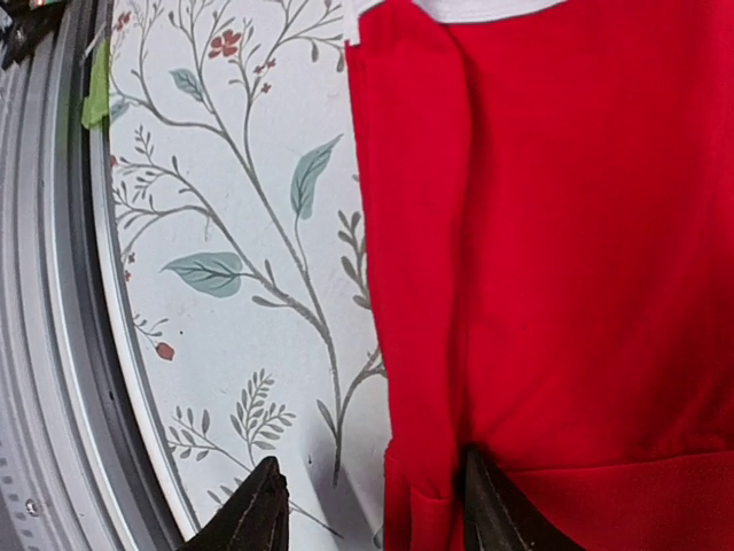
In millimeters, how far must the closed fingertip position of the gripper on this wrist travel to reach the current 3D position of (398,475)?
7

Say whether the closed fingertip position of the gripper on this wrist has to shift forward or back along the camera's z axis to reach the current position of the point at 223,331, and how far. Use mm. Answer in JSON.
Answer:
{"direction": "forward", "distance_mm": 24}

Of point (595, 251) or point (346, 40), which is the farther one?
point (346, 40)

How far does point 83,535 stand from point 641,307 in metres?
0.24

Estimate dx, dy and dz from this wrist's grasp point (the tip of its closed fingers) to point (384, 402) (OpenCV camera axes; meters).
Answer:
(0.003, -0.016, 0.011)

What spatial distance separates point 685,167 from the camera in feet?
0.27

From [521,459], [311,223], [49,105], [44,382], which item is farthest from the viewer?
[49,105]

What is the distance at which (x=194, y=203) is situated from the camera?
0.411ft

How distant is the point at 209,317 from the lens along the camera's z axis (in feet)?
0.39

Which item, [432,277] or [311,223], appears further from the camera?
[311,223]

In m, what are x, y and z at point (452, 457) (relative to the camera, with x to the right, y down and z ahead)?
(0.020, 0.045, 0.087)

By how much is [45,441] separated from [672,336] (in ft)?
0.82

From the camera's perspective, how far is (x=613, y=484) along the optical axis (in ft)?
0.27

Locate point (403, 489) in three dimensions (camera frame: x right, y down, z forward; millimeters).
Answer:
(9, 58, 94)

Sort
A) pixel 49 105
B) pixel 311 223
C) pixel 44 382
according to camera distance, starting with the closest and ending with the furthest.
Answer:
pixel 311 223 → pixel 44 382 → pixel 49 105

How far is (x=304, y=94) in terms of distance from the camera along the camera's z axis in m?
0.12

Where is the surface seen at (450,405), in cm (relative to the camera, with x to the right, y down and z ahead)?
(2.0, 3.2, 8.9)

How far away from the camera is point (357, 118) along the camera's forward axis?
4.50 inches

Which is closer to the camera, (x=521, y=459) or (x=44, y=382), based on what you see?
(x=521, y=459)

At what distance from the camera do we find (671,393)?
7.9 centimetres

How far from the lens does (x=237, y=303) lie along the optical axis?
4.61 inches

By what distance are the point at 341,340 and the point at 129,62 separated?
16.7 cm

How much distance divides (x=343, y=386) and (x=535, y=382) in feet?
0.17

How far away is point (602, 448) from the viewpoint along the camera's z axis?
0.08 m

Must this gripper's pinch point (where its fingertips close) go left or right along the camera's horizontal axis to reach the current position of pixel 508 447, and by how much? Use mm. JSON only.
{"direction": "right", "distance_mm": 34}

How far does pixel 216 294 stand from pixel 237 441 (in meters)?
0.05

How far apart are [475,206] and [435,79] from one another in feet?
0.13
